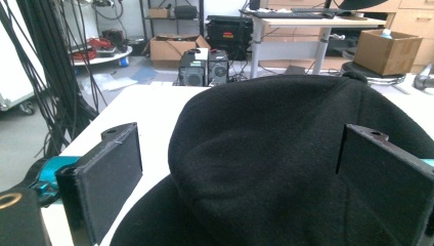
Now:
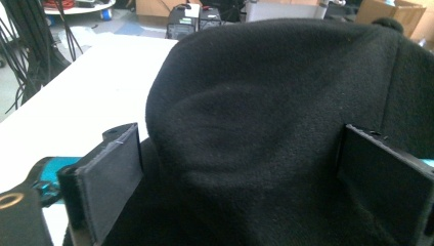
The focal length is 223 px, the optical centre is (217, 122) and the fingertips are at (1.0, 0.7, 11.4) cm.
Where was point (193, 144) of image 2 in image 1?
[203, 180]
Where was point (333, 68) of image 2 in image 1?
[312, 113]
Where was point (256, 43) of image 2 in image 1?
[250, 98]
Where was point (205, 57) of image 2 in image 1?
[211, 112]
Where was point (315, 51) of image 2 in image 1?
[298, 101]
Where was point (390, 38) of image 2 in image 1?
[354, 88]
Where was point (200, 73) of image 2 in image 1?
[208, 125]
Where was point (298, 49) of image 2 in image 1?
[284, 100]
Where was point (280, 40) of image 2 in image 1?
[269, 94]
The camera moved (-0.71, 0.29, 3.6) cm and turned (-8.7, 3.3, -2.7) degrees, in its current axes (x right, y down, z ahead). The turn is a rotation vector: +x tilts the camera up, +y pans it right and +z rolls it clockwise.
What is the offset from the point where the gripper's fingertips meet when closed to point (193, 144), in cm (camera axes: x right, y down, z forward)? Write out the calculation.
Same point in image 1: (203, 180)
Lens distortion: small
Corrected for the turn = (203, 180) rotated by (8.7, -3.3, 2.7) degrees = (189, 144)
Parallax in x = 189 − 193 = -4 px, too small to triangulate
Depth by eye ≈ 10.0 cm
Right of the camera = (x − centre x) × depth ÷ focal length = (193 − 217) × 10.0 ÷ 223 = -1.1 cm
Down from the camera = (y − centre y) × depth ÷ focal length = (144 − 122) × 10.0 ÷ 223 = 1.0 cm
From the fingertips = (right, down, depth) − fingertips = (-1.1, 1.0, 10.0) − (1.0, 0.7, 11.4) = (-2.1, 0.3, -1.4) cm
Is that point where the fingertips would close? maybe
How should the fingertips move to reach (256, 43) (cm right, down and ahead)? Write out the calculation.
Same point in image 1: (250, 98)
Lens distortion: small
Corrected for the turn = (250, 98) rotated by (8.7, -3.3, 2.7) degrees = (240, 65)
Parallax in y = 65 − 43 = 22 px
Pixels from centre = 65 − 122 = -57 px
Depth = (focal length × move down − pixels from centre × move ahead) ÷ parallax = (223 × 0.29 − (-57) × 3.6) ÷ 22 = (64.67 − (-205.2)) ÷ 22 = 269.87 ÷ 22 = 12.3 cm
Right of the camera = (x − centre x) × depth ÷ focal length = (256 − 217) × 12.3 ÷ 223 = 2.2 cm
Down from the camera = (y − centre y) × depth ÷ focal length = (43 − 122) × 12.3 ÷ 223 = -4.4 cm
From the fingertips = (right, down, depth) − fingertips = (2.2, -4.4, 12.3) − (1.0, 0.7, 11.4) = (1.2, -5.1, 0.9) cm
Is that point where the fingertips would close? no
